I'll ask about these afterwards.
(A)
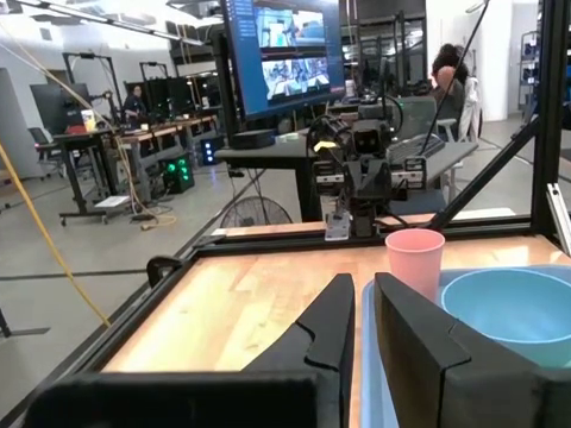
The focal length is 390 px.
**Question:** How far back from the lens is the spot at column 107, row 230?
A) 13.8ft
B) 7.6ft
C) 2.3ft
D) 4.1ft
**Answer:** A)

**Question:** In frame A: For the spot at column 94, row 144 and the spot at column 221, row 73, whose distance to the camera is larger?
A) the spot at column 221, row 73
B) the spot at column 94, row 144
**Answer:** B)

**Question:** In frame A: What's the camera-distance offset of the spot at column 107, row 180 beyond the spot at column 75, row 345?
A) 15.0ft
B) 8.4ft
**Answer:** B)

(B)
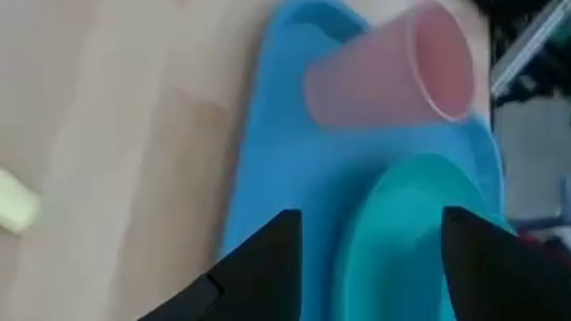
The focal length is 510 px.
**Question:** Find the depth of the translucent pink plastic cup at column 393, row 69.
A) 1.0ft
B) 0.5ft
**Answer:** A)

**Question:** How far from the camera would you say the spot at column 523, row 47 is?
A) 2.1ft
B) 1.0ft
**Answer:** A)

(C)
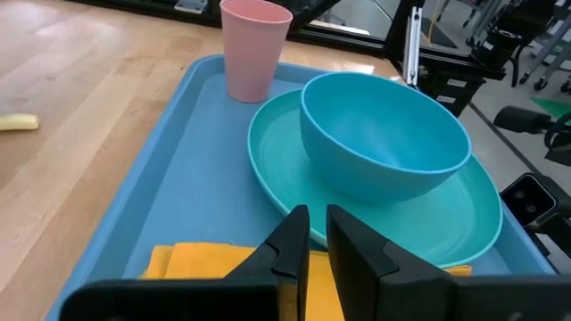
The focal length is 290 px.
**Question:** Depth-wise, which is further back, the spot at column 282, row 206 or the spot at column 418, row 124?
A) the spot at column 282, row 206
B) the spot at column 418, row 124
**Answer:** B)

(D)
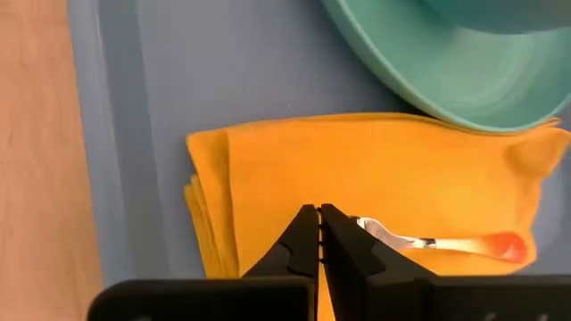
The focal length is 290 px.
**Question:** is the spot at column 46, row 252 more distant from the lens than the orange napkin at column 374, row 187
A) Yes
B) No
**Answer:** B)

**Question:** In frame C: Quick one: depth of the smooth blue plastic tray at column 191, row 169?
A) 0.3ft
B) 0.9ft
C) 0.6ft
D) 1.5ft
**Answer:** B)

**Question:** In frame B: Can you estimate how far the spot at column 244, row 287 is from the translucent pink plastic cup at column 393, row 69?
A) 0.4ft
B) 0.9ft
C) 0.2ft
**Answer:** B)

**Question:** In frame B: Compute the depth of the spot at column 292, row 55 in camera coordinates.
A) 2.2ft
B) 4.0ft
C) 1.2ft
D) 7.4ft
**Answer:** C)

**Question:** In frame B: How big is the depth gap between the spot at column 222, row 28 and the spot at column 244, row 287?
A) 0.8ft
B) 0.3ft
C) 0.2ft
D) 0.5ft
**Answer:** A)

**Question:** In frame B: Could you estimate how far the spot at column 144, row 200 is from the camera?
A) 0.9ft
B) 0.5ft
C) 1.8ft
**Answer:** A)

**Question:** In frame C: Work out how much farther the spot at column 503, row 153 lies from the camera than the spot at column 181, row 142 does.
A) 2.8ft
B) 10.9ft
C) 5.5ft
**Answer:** C)

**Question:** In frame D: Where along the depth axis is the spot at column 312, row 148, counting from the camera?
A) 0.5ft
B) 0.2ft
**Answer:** A)

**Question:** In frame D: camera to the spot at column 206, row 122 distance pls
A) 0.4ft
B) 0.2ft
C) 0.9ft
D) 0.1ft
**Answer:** A)

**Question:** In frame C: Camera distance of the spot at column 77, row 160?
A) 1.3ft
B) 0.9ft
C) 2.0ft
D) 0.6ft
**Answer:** B)

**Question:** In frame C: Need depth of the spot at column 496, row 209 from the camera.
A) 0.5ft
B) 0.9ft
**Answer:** B)

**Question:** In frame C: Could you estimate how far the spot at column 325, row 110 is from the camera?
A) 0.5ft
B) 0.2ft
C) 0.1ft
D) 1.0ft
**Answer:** D)

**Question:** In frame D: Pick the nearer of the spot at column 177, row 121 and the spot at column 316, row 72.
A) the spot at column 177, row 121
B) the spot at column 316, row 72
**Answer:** A)

